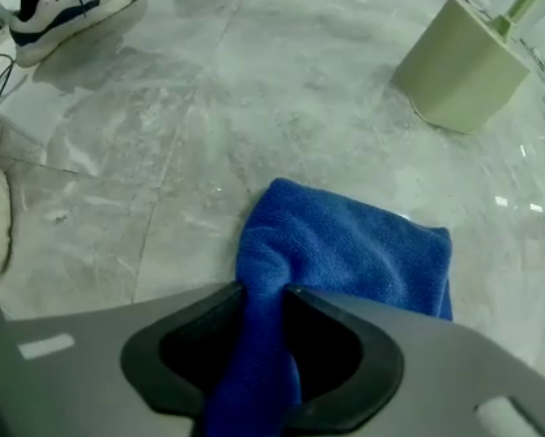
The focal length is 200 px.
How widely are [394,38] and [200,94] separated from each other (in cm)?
29.8

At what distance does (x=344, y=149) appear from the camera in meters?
0.150

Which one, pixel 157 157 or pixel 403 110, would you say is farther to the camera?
pixel 403 110

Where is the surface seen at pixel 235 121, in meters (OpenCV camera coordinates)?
(-0.031, -0.081, 0.150)

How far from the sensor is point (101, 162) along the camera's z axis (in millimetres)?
137

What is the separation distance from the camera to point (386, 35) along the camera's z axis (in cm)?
19.3

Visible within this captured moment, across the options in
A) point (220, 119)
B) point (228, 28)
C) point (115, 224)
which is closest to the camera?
point (115, 224)

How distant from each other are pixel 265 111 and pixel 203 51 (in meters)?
0.118

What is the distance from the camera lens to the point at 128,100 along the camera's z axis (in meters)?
0.149

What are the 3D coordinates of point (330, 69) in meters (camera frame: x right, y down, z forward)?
(0.063, -0.155, 0.168)

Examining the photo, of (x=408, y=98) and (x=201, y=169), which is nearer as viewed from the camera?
(x=201, y=169)

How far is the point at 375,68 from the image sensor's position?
174 mm

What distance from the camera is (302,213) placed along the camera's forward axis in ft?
0.430

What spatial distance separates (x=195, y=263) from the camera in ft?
0.422

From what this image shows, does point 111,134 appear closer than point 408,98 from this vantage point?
Yes

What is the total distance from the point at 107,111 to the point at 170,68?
81 mm

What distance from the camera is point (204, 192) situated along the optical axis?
0.138 metres

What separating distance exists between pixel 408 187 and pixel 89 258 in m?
0.266

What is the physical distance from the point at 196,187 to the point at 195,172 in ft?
0.042

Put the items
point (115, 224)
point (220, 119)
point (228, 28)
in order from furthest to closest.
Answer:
point (228, 28)
point (220, 119)
point (115, 224)

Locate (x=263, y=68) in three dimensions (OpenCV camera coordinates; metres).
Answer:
(-0.009, -0.150, 0.163)

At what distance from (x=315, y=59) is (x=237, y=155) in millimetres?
147

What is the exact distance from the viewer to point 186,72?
0.519 ft
